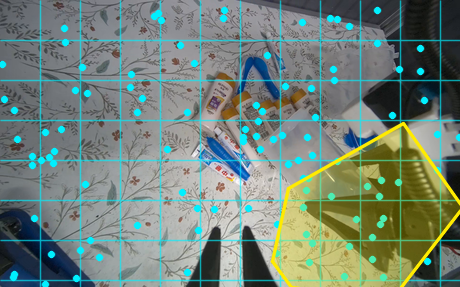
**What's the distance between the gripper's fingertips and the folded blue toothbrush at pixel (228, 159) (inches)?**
8.0

